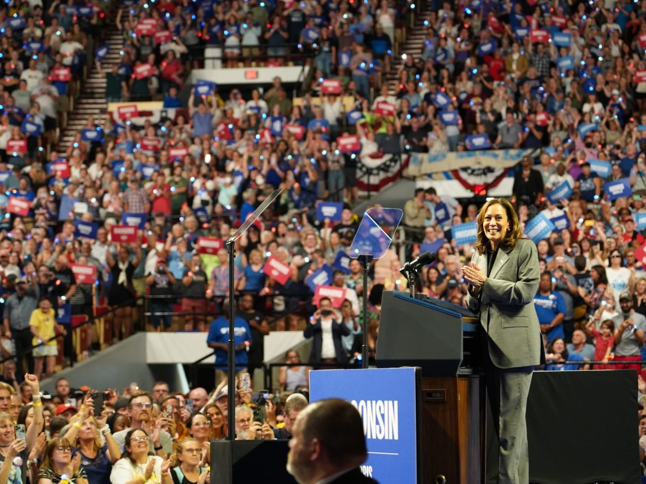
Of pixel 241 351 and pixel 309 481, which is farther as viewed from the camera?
pixel 241 351

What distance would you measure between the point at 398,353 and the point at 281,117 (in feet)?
89.1

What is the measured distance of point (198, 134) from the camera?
3924 cm

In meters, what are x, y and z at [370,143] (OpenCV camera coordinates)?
(0.75, -1.54, 36.32)

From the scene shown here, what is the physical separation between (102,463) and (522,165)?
16573 mm

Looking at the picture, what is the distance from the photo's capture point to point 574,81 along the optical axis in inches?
1390

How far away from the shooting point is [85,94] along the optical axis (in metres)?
46.1

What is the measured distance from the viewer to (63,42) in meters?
46.0

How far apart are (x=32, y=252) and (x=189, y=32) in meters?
12.6

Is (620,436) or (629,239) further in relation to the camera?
(629,239)

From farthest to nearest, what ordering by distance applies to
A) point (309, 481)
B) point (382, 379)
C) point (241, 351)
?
point (241, 351), point (382, 379), point (309, 481)

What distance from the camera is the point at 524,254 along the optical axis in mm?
11455

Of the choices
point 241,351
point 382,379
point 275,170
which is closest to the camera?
point 382,379

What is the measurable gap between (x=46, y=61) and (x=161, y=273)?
15007 mm

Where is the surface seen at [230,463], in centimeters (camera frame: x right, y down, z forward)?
(-44, 106, 1111)

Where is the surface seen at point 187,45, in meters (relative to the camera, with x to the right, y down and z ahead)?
(-2.59, -3.78, 44.61)

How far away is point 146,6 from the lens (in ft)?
153

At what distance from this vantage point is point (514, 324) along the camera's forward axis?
36.9 ft

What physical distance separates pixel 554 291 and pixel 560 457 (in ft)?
37.9

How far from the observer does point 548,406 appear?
46.2 ft

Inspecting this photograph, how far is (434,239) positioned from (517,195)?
2.53 metres

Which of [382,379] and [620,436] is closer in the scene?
[382,379]

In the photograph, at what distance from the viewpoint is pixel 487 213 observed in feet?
37.8
